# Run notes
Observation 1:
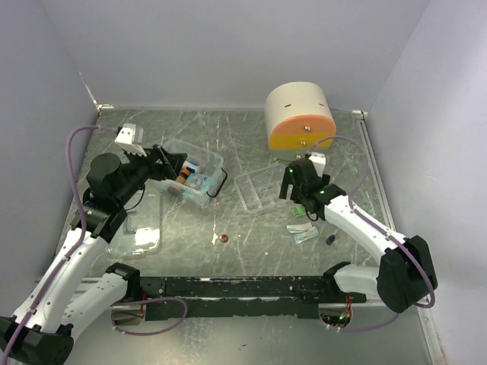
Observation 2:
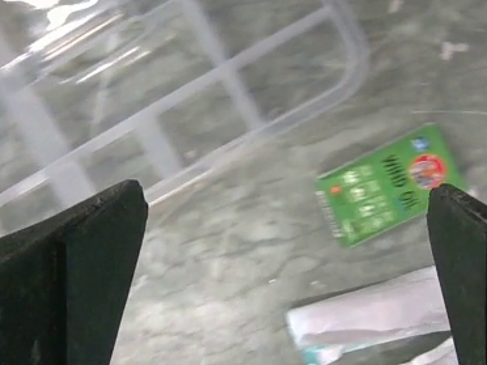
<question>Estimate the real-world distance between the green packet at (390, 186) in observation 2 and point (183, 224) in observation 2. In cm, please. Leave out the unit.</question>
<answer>10.2</answer>
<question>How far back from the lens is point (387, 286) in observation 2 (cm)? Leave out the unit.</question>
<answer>24.3</answer>
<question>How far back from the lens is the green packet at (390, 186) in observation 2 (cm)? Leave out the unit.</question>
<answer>21.6</answer>
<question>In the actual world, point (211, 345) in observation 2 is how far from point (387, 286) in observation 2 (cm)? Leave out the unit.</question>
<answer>9.2</answer>
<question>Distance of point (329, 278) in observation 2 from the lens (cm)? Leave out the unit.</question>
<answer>25.1</answer>
